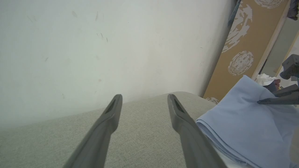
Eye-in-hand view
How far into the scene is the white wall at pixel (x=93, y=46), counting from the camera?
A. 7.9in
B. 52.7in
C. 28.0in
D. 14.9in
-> D
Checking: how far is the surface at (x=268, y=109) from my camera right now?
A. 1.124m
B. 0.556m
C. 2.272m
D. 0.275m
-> D
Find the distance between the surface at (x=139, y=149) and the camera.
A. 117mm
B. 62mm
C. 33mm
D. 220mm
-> D
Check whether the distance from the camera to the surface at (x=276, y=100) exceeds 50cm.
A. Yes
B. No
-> B
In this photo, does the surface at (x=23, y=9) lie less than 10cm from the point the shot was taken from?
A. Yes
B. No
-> B
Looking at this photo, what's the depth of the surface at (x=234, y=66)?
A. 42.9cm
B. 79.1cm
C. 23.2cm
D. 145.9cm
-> B
